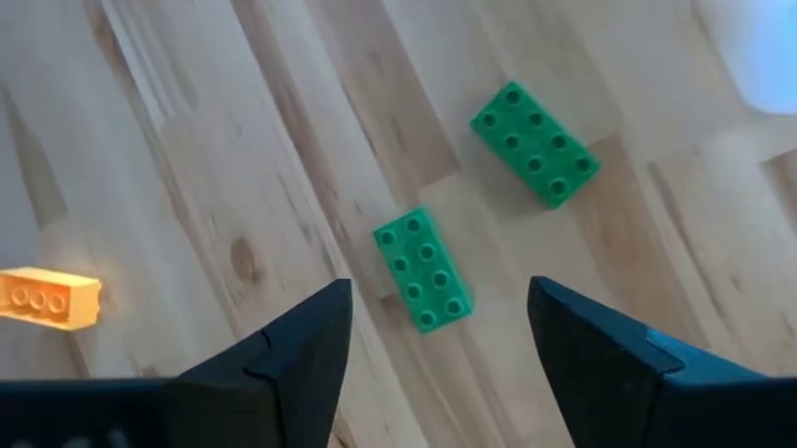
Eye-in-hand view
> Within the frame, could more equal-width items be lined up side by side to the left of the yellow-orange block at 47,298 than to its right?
no
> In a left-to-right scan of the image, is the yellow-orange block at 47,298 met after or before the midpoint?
before
